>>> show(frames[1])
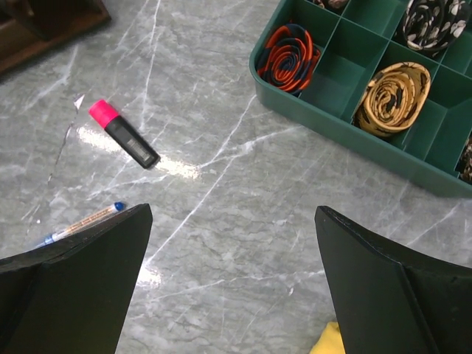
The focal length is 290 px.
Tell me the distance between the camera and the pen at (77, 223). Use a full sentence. The depth of the pen at (77, 223) is 0.361 m.
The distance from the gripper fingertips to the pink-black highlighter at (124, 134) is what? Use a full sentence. The pink-black highlighter at (124, 134) sits 0.264 m from the gripper's fingertips.
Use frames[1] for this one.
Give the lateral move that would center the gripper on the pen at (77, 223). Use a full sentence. Compared with the fingertips, the pen at (77, 223) sits off to the side by 0.201 m left.
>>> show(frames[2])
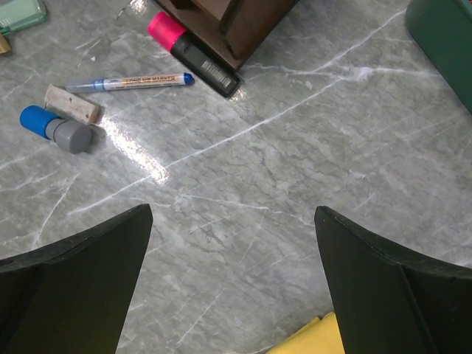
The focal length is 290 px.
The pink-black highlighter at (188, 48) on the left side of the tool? Yes.
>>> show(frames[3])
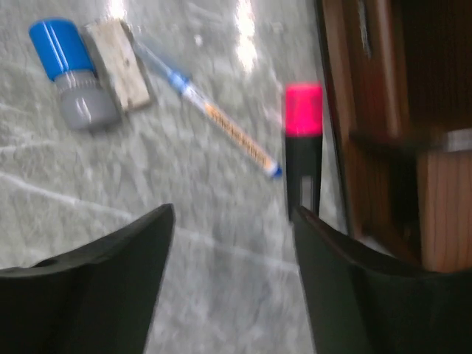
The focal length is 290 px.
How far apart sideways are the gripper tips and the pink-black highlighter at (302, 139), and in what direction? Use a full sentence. Lining my fingers up with the pink-black highlighter at (302, 139) takes a sideways move of 0.048 m right.
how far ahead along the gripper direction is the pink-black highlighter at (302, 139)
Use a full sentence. Looking down the gripper's axis, the fingertips are behind the pink-black highlighter at (302, 139) by 0.070 m.
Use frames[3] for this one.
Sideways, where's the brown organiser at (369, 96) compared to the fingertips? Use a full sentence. Laterally, the brown organiser at (369, 96) lies away from the gripper tips by 0.084 m right.
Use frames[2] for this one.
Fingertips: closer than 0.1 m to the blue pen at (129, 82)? No.
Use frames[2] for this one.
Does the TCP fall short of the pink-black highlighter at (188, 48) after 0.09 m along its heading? Yes.
